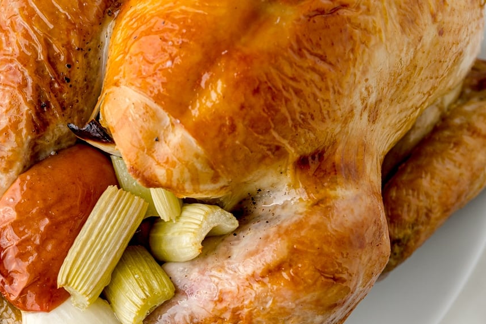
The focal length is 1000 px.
> how long the celery stalk piece @ 101,245 is?
0.060 meters
> Would the celery stalk piece @ 101,245 go between two walls 0.01 meters apart? Answer yes or no.
no
> Camera distance of the celery stalk piece @ 101,245?
0.493 meters
